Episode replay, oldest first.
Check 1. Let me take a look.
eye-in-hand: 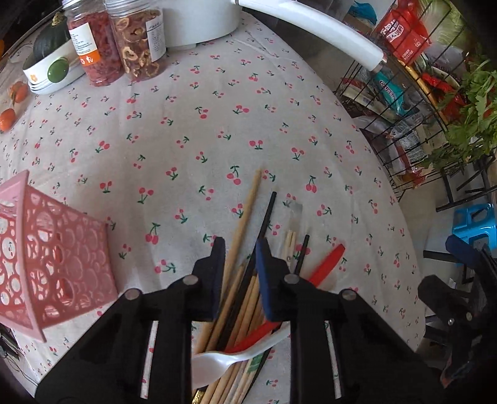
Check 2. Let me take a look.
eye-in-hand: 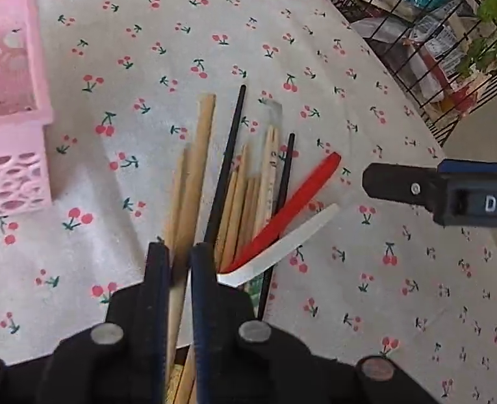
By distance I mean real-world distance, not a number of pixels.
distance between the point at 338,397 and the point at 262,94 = 25.4 cm.
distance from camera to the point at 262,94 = 29.6 cm.
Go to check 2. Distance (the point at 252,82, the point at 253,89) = 0.8 cm.
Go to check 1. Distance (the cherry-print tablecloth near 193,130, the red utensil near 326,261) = 17.5 cm.
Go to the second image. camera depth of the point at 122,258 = 21.2 cm.
